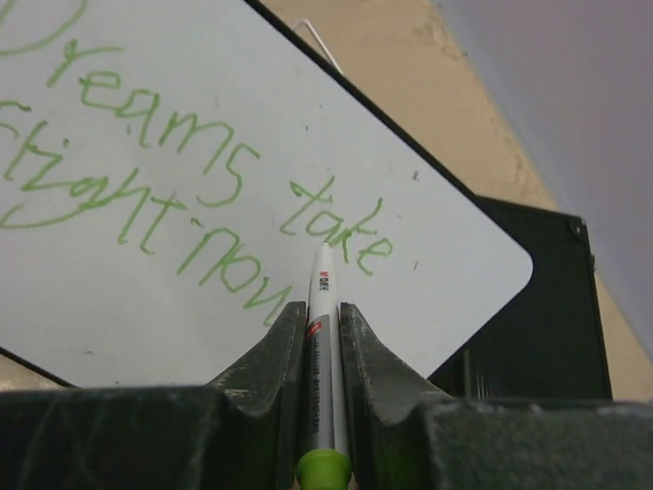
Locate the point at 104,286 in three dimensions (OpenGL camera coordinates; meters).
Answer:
(-0.151, -0.028, -0.305)

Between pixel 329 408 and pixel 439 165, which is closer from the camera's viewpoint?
pixel 329 408

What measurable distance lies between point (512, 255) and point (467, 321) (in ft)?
0.192

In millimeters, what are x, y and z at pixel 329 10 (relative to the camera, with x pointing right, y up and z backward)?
(4, 292, -568)

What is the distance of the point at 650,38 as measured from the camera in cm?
49.1

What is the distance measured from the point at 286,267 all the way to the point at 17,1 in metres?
0.213

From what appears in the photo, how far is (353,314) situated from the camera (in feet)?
0.422

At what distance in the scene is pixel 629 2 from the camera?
0.493 meters

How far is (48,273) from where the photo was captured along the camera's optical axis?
298 mm

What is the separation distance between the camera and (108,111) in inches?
10.54

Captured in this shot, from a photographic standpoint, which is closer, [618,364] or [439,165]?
[439,165]

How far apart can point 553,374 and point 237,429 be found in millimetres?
500

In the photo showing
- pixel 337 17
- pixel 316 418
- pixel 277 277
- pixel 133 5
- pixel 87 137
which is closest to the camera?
pixel 316 418

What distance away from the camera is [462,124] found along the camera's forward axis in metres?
0.598

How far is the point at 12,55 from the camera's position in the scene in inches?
9.97

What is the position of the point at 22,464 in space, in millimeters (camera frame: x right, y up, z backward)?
(-21, -15, -31)

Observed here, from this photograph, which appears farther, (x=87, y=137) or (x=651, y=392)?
(x=651, y=392)

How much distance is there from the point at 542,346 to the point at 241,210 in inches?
13.96

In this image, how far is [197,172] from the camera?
0.285m

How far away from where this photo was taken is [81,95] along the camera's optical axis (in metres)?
0.264

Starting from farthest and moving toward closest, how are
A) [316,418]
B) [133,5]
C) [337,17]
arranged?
[337,17] > [133,5] > [316,418]

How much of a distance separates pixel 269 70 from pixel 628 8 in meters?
0.458

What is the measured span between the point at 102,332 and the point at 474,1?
62.6 centimetres
